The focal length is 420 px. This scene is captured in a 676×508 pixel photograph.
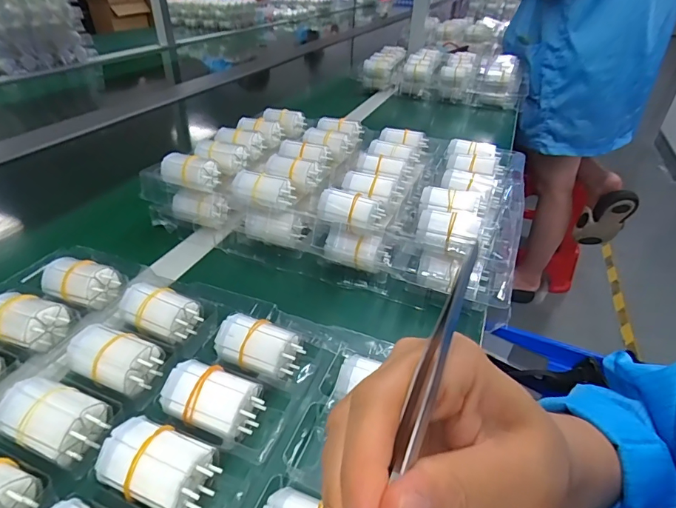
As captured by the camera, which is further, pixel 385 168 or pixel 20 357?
pixel 385 168

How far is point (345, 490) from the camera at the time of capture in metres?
0.13

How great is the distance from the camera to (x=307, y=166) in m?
0.46

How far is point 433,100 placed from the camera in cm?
96.4

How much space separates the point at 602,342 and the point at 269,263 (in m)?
1.53

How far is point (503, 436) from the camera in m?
0.15

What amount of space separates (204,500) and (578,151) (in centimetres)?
125.7

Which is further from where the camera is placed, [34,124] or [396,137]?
[34,124]

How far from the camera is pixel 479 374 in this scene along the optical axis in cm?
15.2

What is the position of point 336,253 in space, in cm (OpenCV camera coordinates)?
(-0.2, 0.0, 42.6)

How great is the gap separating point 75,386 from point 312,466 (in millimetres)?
170

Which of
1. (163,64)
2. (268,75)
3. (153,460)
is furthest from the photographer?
(268,75)

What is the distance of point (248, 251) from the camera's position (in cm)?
44.7

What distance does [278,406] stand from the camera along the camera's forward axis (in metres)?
0.30

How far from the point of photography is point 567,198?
1342mm

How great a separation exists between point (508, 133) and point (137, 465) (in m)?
1.01

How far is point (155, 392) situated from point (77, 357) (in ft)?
0.20

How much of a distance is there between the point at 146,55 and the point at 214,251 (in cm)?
122.1

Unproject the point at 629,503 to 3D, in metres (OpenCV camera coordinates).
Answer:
(0.145, 0.124, 0.207)

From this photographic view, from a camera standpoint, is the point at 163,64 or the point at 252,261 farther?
the point at 163,64

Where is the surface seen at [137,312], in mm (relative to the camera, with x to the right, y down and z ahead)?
(-162, 48, 337)

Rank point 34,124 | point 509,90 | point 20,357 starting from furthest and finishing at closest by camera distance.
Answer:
1. point 34,124
2. point 509,90
3. point 20,357

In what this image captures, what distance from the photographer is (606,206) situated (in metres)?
1.18
